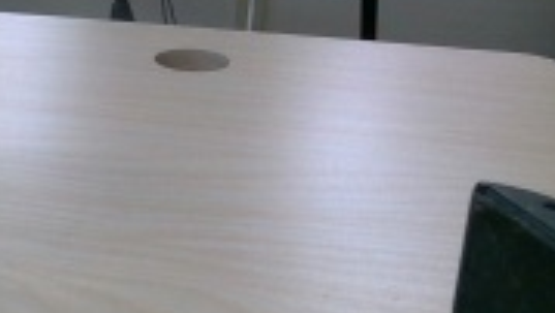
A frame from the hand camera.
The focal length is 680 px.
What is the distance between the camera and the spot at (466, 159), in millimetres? 341
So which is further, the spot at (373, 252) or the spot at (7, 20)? spot at (7, 20)
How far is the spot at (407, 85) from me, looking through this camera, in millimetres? 434
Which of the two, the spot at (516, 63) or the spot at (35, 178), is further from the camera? spot at (516, 63)
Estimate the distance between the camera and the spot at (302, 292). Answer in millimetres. 226
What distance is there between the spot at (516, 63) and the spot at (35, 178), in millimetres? 347
